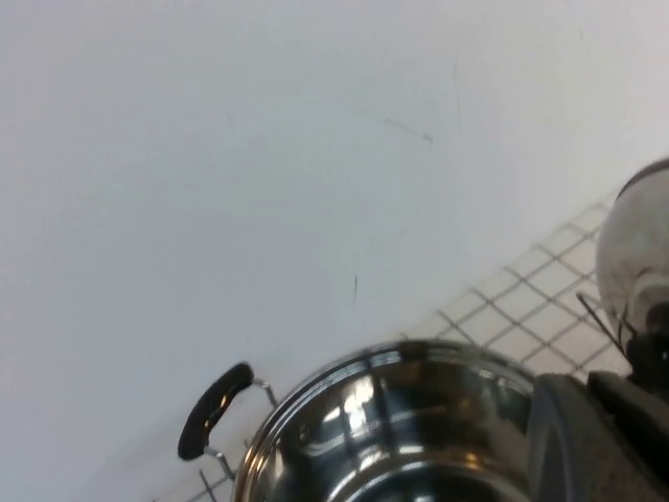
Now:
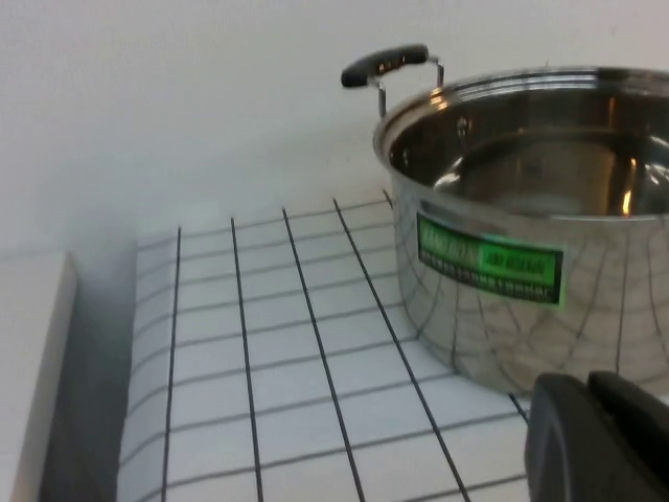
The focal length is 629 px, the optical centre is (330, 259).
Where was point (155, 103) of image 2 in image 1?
out of view
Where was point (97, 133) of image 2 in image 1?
out of view
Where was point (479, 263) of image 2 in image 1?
out of view
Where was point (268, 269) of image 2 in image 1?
out of view
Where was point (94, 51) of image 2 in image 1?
out of view
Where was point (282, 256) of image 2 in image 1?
out of view
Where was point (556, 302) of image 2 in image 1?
out of view
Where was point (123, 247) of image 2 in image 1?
out of view
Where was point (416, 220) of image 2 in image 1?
out of view
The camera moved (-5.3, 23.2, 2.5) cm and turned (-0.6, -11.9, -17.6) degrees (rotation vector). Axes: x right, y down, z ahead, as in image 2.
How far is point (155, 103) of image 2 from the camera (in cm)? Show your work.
In image 1: out of view, so can't triangulate
Depth by eye ≈ 55.8 cm
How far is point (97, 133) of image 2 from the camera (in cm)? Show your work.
In image 1: out of view, so can't triangulate
Depth by eye ≈ 56.2 cm
